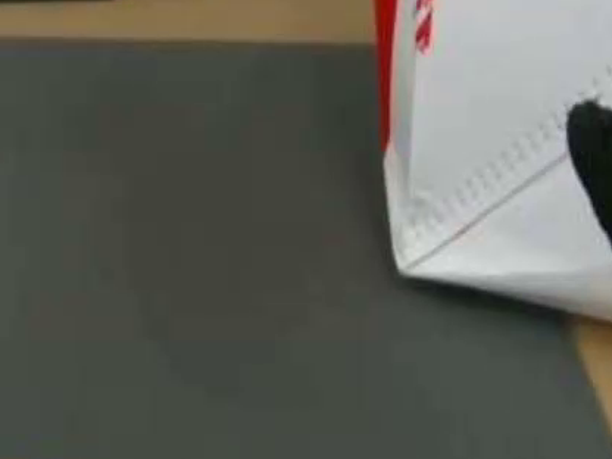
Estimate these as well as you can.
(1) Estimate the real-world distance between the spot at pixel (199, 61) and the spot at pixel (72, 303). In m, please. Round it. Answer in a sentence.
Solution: Taking depth into account, the spot at pixel (199, 61) and the spot at pixel (72, 303) are 0.28 metres apart.
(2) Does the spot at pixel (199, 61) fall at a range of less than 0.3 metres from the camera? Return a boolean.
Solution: false
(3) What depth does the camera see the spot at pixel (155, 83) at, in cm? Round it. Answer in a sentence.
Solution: From the lens, the spot at pixel (155, 83) is about 51 centimetres away.
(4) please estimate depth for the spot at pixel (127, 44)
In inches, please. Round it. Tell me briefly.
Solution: The spot at pixel (127, 44) sits 23 inches from the camera.
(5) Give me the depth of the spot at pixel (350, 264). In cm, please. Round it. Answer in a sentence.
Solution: The distance from the camera to the spot at pixel (350, 264) is 34 centimetres.
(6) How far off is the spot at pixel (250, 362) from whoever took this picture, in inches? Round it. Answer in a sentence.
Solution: From the viewpoint of this photo, the spot at pixel (250, 362) is 11 inches away.
